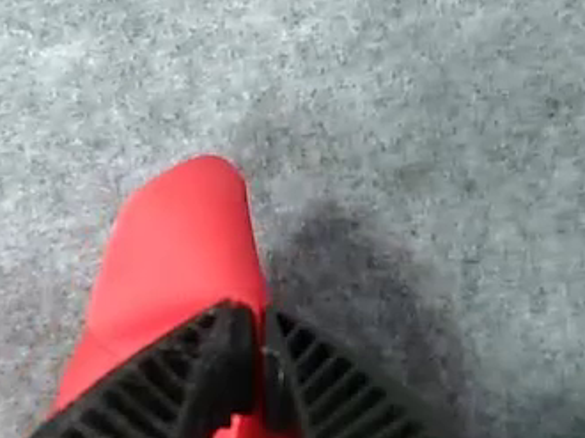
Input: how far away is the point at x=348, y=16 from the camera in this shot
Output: Approximately 178mm
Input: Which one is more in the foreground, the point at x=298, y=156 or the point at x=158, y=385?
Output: The point at x=158, y=385
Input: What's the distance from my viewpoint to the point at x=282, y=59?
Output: Approximately 181mm
